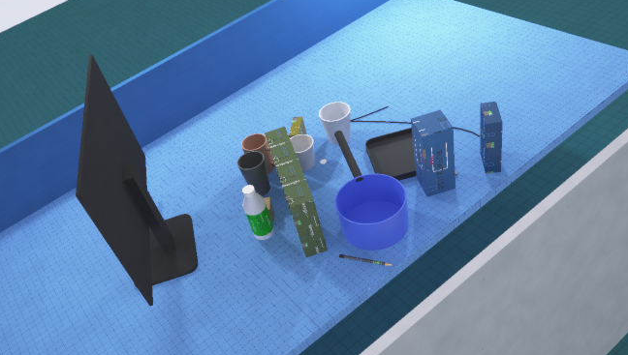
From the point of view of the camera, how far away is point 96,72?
54.42 inches

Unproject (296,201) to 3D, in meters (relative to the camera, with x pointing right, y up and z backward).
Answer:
(-0.041, -0.054, -1.276)

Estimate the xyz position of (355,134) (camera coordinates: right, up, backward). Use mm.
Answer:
(122, 127, -1697)

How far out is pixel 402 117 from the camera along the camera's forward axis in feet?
5.620

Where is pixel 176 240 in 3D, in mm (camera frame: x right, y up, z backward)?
(-367, -169, -1502)

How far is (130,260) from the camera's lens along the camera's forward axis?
1152 millimetres

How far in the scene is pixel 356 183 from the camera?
4.683 ft

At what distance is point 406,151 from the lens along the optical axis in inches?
62.74

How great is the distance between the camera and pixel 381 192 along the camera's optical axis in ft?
4.753

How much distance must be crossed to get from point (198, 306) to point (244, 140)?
50.9cm

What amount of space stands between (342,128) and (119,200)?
0.678 metres

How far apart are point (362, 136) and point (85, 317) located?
2.965ft

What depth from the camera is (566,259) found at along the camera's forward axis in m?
1.176

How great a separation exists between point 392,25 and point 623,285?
1160 millimetres

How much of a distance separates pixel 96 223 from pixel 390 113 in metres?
0.988

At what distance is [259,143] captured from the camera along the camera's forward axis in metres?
1.655

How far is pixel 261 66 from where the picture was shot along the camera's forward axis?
6.654 feet

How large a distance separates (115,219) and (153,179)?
0.599 meters
